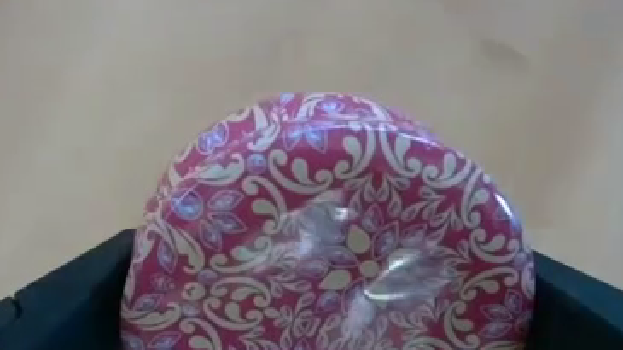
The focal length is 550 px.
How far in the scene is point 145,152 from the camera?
0.816 feet

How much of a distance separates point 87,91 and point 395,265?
0.205 m

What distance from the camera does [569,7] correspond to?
26.9 cm

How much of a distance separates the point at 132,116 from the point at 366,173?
0.192 metres

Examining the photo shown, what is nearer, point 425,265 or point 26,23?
point 425,265

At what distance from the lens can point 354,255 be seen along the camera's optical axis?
8.4 centimetres

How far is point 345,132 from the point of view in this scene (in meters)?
0.080

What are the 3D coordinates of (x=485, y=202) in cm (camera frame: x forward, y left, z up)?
(8.4, -2.5, -0.4)

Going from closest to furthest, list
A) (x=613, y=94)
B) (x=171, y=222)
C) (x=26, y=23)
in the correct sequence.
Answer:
(x=171, y=222) < (x=26, y=23) < (x=613, y=94)

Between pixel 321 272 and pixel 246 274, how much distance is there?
0.011 meters

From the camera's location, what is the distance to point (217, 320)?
8.3cm

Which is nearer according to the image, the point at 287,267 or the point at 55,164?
the point at 287,267

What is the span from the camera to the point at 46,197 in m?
0.244

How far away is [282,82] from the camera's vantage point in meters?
0.255

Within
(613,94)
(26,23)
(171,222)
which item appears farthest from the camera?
(613,94)

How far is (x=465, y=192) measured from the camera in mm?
83

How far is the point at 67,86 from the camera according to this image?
244 mm

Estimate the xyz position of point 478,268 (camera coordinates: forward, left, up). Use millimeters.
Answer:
(85, -25, -14)

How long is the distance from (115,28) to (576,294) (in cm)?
22.4

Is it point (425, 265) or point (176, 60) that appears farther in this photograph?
point (176, 60)

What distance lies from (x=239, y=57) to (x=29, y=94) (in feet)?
0.324

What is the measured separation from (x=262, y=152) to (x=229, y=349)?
0.031 meters

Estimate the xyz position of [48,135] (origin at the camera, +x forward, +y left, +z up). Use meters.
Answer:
(0.244, 0.121, 0.018)
